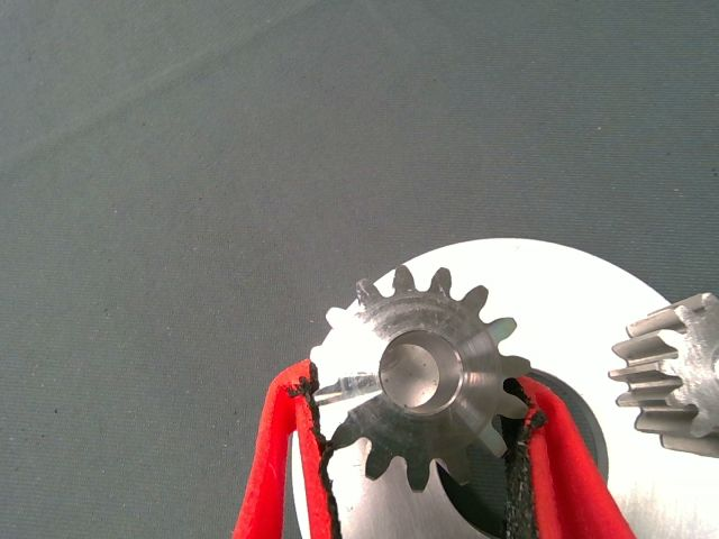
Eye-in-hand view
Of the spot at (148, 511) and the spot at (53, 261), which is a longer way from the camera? the spot at (53, 261)
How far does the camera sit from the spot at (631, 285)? about 141 mm
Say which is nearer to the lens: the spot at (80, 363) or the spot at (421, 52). the spot at (80, 363)
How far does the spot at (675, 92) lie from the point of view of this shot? about 176 mm
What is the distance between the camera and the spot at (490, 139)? about 171 mm
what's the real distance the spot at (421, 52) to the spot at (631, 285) about 126 mm
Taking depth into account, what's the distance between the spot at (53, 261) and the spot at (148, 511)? about 97 mm
